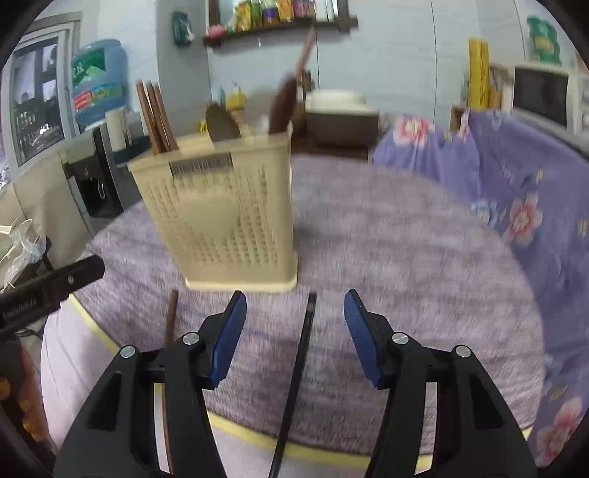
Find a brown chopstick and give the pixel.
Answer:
(170, 320)

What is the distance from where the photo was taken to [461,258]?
9.60 inches

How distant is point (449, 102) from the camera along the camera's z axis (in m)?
0.784

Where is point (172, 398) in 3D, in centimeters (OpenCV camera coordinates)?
(-3.4, 4.4, 4.4)

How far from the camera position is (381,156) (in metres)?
0.627

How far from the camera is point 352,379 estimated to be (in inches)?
6.00

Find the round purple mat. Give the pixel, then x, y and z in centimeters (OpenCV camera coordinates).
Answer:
(405, 265), at (13.2, 3.3, 24.8)

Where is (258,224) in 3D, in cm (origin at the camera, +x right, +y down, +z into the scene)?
(-3.0, -1.1, 18.6)

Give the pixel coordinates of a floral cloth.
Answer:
[515, 206]

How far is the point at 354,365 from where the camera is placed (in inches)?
6.41

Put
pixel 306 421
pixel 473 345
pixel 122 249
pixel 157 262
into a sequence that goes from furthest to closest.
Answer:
pixel 122 249 > pixel 157 262 > pixel 473 345 > pixel 306 421

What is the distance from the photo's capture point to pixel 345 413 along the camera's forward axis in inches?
5.11

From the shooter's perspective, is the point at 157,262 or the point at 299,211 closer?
the point at 157,262

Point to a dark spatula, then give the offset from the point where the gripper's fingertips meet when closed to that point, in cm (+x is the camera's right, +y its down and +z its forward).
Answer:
[282, 105], offset (-0.9, -12.1, -0.2)

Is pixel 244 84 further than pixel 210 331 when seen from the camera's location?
Yes

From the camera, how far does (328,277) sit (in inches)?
9.71

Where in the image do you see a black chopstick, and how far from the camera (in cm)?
[298, 371], 16.3 cm

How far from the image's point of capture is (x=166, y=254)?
29.2 cm

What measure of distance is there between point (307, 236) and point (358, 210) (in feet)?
0.344

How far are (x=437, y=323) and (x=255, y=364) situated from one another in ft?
0.578

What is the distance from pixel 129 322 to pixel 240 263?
0.159 m

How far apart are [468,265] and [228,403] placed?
0.311 meters

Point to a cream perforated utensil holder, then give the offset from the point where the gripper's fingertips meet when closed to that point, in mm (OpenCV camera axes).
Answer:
(225,213), offset (-58, -56, 48)
